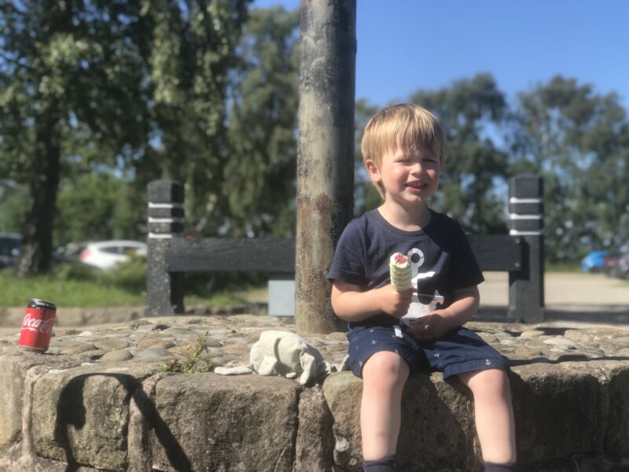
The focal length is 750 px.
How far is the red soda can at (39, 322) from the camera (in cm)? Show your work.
Edge pixels: (44, 300), (31, 350)
Real size ≈ 23.4 cm
Size in pixels = sqrt((44 - 31)^2 + (350 - 300)^2) = 52 px
Depth = focal length * real size / size in pixels = 750 * 23.4 / 52 = 337.5 cm
